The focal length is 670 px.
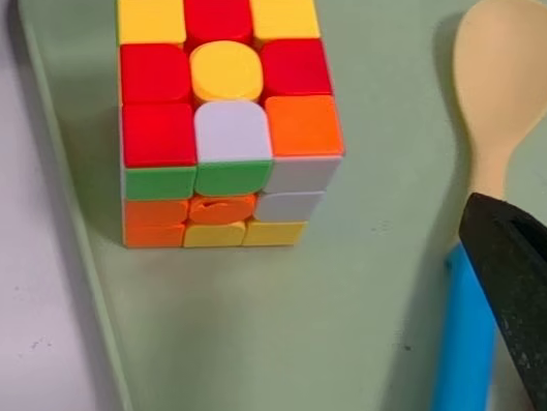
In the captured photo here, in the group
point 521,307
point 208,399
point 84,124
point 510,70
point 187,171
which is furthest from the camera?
point 510,70

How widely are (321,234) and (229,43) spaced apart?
0.241ft

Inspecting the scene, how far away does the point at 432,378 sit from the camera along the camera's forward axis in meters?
0.21

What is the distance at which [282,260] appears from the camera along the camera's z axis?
217 mm

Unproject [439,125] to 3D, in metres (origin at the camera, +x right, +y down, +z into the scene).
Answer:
(0.057, -0.028, 0.250)

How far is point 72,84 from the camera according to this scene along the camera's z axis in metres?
0.23

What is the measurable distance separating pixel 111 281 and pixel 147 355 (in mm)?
26

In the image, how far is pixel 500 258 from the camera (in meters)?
0.12

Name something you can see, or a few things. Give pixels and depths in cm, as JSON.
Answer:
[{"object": "cube", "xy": [223, 113], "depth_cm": 17.0}, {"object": "spoon", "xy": [462, 352], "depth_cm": 19.6}]

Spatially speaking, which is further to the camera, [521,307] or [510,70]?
[510,70]

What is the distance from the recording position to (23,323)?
0.19 m

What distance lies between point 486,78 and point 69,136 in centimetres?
14.9

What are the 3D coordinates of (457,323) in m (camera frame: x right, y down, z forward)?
(0.051, 0.034, 0.201)

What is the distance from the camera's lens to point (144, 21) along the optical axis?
178 mm

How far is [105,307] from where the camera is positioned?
19.8 cm

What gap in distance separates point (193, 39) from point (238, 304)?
8.1cm

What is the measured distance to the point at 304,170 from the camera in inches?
6.85

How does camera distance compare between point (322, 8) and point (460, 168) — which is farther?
point (322, 8)
